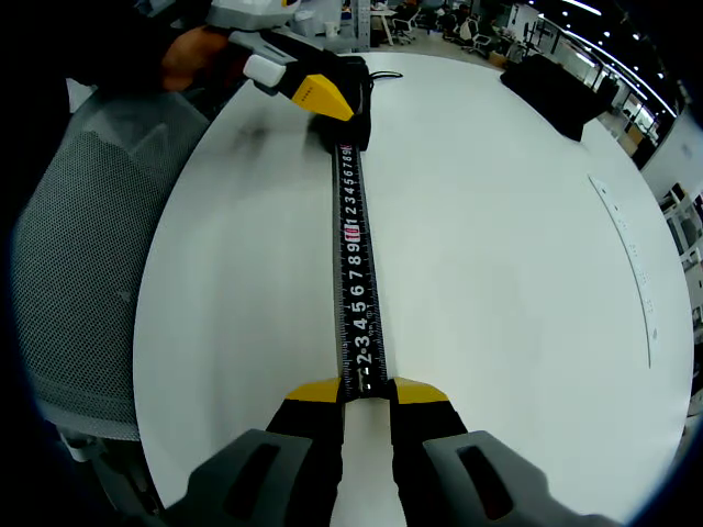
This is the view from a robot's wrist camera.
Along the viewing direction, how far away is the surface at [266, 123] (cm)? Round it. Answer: 24
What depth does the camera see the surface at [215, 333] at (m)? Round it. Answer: 0.14
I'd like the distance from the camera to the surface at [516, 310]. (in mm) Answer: 138
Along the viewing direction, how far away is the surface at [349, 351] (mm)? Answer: 117
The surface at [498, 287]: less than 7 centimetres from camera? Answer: no
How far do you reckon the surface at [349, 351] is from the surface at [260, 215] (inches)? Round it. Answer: 5
